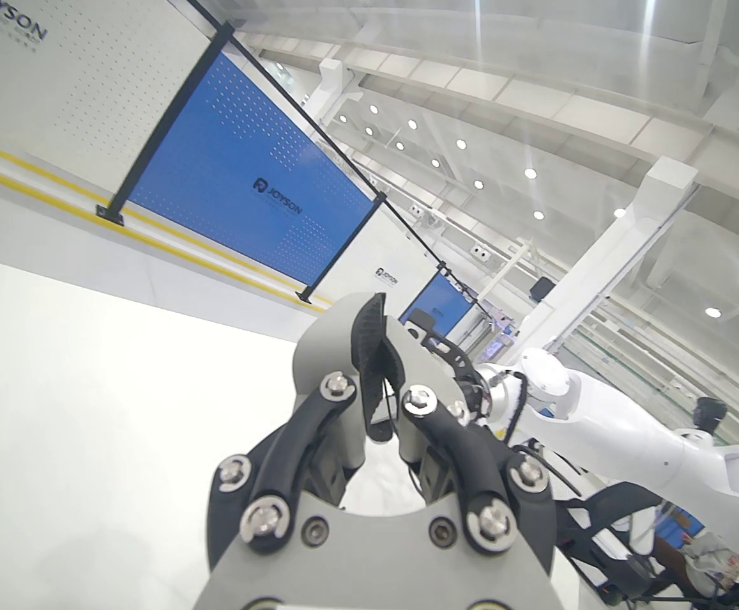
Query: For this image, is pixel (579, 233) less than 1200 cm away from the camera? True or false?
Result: true
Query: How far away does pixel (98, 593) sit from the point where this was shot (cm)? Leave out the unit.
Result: 14
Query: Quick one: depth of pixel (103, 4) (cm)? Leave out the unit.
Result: 117
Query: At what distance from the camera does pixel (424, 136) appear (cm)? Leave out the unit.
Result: 599
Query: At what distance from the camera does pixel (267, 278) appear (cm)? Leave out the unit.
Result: 249
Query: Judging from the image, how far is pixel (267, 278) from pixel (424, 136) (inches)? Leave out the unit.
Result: 198
